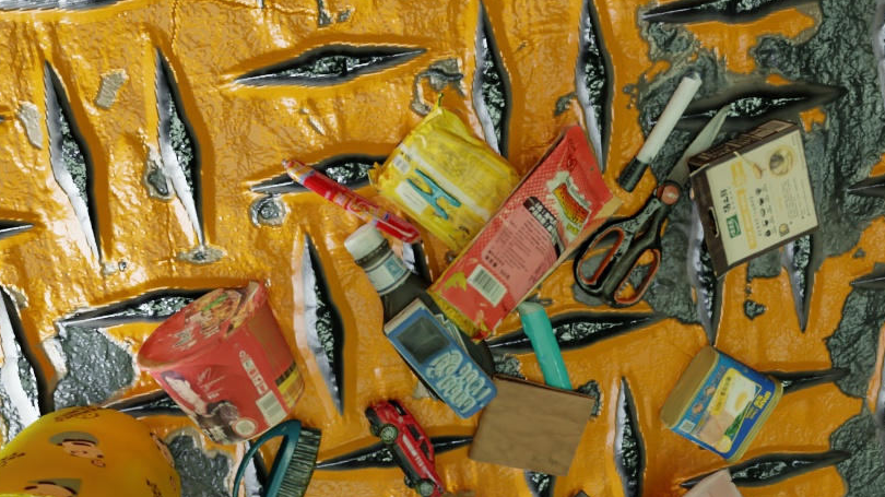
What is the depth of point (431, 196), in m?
0.928
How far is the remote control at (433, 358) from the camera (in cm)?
97.9
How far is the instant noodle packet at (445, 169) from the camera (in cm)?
95.9
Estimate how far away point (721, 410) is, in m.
1.028
